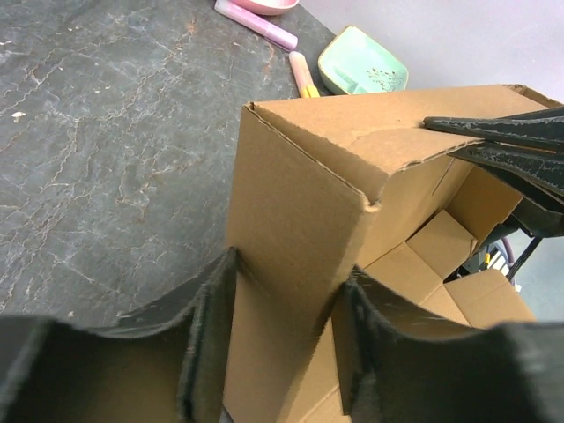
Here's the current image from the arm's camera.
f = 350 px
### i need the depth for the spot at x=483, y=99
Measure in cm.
Roughly 21.7 cm.

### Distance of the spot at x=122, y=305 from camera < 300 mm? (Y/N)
Y.

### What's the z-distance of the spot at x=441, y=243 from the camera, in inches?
Roughly 15.0 in.

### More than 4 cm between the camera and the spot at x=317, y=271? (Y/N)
Y.

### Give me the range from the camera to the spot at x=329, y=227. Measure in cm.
Roughly 10.0 cm.

